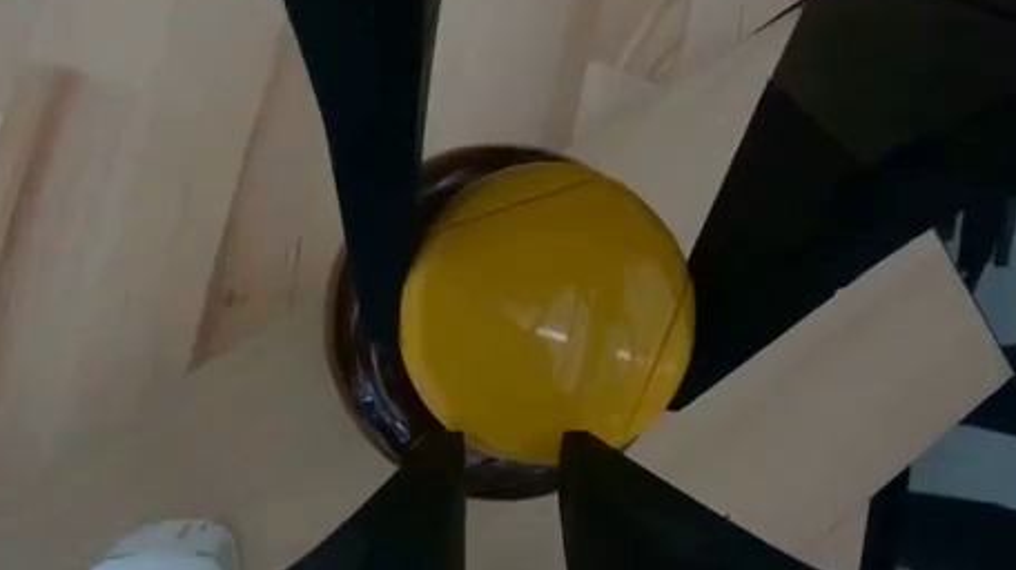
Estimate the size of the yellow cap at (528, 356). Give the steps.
Real size ≈ 4.7 cm
Endpoints: (481, 451), (616, 182)
Apparent size = √((616 − 481)² + (451 − 182)²) = 301 px
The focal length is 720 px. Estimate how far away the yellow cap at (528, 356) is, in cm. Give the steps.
Depth = focal length × real size / apparent size = 720 × 4.7 / 301 = 11.2 cm
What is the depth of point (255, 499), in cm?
25.2
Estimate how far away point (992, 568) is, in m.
0.864
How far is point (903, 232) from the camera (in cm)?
9.5
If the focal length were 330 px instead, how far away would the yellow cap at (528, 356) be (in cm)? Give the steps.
Depth = focal length × real size / apparent size = 330 × 4.7 / 301 = 5.2 cm
